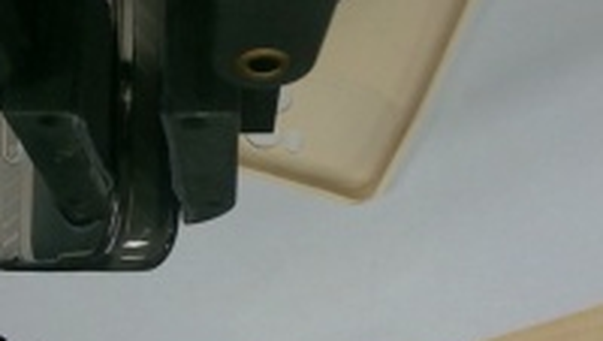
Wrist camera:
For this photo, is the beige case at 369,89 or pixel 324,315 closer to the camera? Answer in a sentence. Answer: Comparing the beige case at 369,89 with pixel 324,315, the nearer to the camera is the beige case at 369,89.
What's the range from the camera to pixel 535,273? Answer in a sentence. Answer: From the lens, pixel 535,273 is about 0.347 m away.
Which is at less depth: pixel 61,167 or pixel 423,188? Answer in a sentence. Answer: Looking at pixel 61,167 and pixel 423,188, what sits nearer the lens is pixel 61,167.
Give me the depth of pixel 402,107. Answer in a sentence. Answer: The camera depth at pixel 402,107 is 0.295 m.
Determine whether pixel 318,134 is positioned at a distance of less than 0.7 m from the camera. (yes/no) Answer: Yes
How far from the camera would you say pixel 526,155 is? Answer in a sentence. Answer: The distance between the lens and pixel 526,155 is 0.305 m.
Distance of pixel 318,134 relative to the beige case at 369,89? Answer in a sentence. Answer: The real-world distance between the beige case at 369,89 and pixel 318,134 is approximately 0.033 m.
